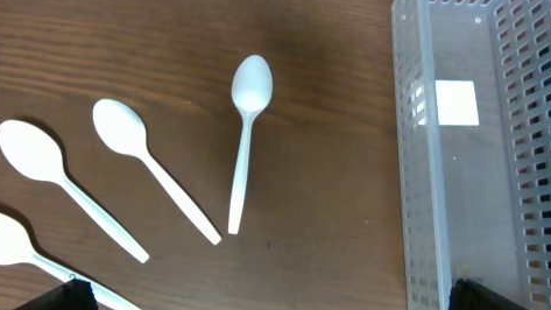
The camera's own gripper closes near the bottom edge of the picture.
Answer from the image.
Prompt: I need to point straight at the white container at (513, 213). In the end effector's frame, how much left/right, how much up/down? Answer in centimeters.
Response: Right by 22.3 centimetres, down by 11.6 centimetres

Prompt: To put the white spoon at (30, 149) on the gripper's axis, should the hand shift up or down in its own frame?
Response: Down

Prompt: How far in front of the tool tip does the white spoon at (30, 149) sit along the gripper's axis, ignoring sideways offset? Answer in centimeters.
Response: ~22.7 centimetres

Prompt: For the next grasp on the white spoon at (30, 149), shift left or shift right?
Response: Left

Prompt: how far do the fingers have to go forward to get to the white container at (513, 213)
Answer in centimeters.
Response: ~21.8 centimetres

